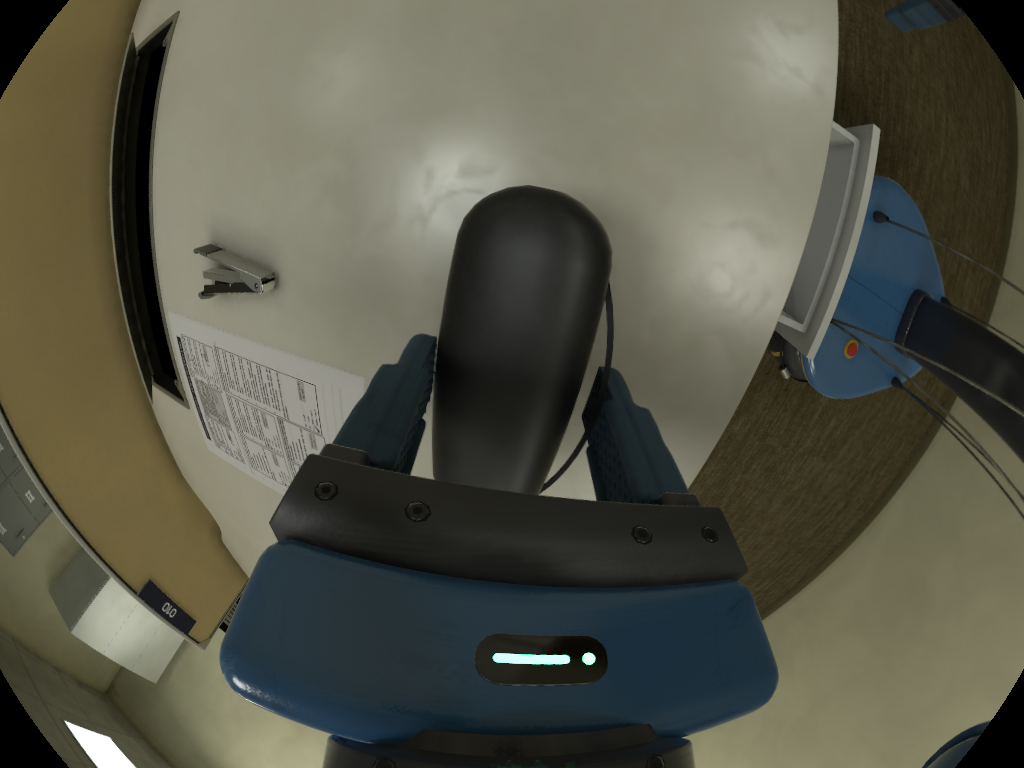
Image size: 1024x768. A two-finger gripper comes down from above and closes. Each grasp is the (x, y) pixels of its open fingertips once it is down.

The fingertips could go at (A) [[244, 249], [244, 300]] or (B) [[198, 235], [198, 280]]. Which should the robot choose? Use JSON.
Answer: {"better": "A", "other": "misses"}

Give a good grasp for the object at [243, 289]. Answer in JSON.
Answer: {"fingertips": [[236, 304], [238, 244]]}

